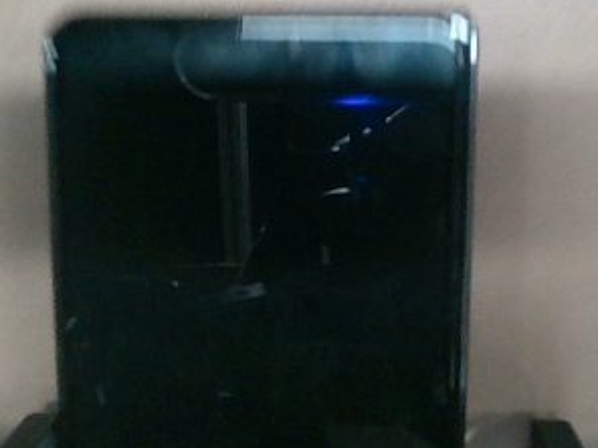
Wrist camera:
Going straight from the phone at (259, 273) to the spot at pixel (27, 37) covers 5.9 centimeters.
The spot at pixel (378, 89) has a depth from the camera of 12.5 centimeters.
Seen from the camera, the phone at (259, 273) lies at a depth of 13.3 centimeters.
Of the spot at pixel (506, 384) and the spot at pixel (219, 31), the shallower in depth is the spot at pixel (219, 31).
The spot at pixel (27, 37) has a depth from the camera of 14.1 centimeters.
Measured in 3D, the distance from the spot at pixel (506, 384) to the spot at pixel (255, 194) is 6.0 centimeters.
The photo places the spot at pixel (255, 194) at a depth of 13.0 centimeters.
